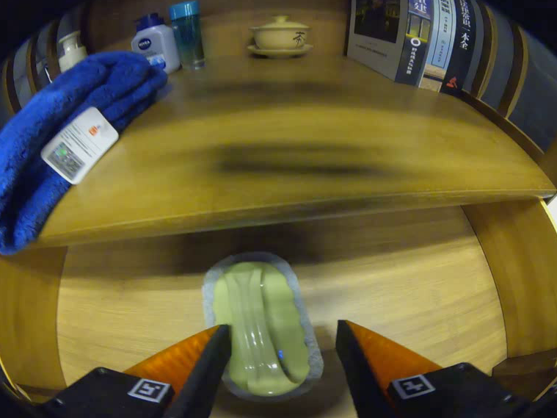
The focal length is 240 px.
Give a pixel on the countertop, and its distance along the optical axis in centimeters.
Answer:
[293, 153], 11.1 centimeters

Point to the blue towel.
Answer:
[42, 159]

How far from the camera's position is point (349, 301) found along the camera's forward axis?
179 millimetres

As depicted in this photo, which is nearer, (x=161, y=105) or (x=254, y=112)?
(x=254, y=112)

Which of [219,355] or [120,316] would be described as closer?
[219,355]

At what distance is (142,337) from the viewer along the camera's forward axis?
0.514ft

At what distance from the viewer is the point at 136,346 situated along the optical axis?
151 millimetres

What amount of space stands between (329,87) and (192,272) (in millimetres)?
220

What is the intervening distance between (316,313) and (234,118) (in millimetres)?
172

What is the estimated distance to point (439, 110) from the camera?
0.16 meters

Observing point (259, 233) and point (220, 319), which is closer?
point (220, 319)

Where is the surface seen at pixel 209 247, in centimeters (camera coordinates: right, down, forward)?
(-6.3, 4.0, 21.1)

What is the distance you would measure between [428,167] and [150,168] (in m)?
0.14

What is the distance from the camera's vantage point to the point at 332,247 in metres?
0.21

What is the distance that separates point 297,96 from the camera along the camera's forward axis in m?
0.16

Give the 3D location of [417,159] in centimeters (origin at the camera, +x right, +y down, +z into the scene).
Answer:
(7.3, -3.2, 10.9)

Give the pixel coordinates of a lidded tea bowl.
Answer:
(281, 35)

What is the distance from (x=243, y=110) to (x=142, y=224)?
0.10 metres

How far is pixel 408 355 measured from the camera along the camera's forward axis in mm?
80

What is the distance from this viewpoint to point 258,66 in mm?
237
